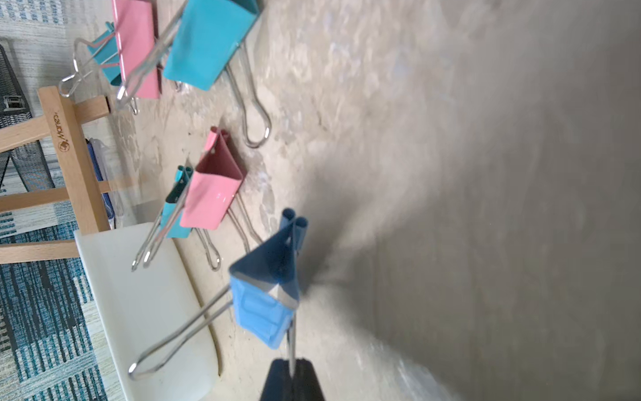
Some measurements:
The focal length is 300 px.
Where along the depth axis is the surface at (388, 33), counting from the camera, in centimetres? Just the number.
7.2
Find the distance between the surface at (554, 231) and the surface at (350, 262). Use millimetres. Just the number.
53
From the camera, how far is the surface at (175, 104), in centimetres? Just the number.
17.8
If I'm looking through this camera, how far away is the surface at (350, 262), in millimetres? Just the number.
98
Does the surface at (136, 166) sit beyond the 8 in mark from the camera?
Yes
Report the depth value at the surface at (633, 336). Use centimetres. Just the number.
5.4
